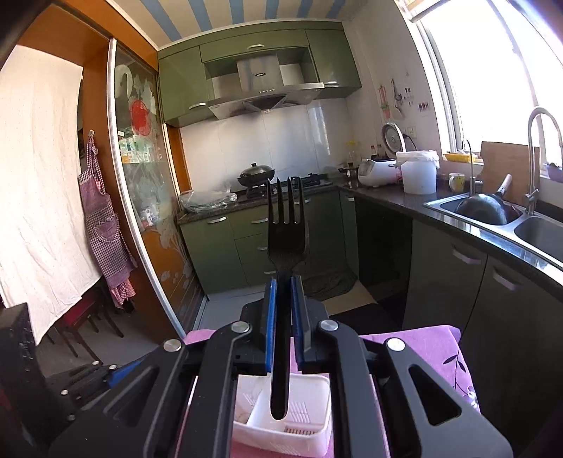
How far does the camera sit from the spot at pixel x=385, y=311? 1.214 m
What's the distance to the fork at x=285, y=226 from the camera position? 0.132 m
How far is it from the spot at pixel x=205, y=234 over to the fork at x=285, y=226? 1.603 m
